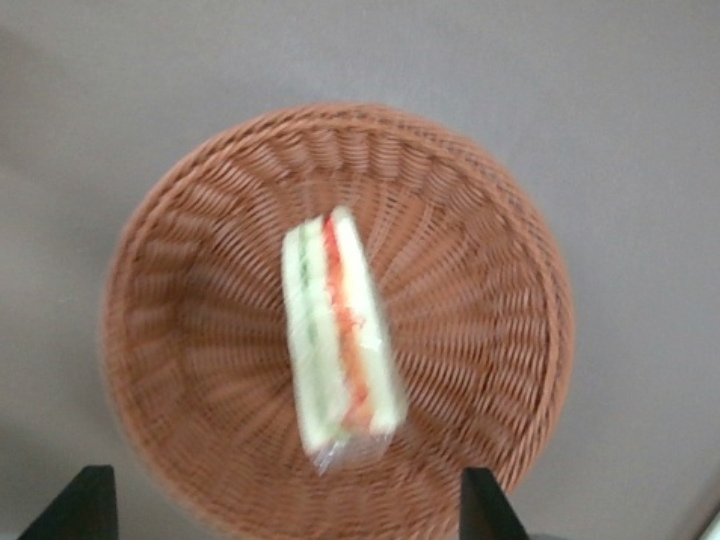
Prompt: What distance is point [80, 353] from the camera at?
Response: 0.411 m

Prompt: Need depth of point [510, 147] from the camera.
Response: 0.402 m

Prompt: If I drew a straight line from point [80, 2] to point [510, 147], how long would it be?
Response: 0.302 m

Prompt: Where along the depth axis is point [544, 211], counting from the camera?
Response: 0.408 m

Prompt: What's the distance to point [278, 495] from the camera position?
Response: 0.399 m

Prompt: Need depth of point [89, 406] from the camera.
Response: 0.416 m

